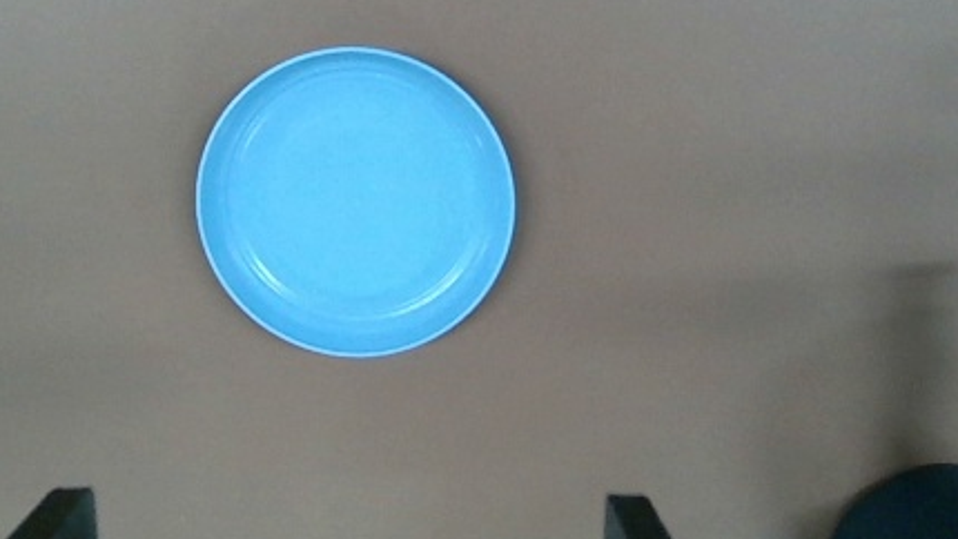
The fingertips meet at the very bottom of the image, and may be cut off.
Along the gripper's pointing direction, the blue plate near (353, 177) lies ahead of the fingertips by 0.40 meters.
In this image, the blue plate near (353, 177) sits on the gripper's left.
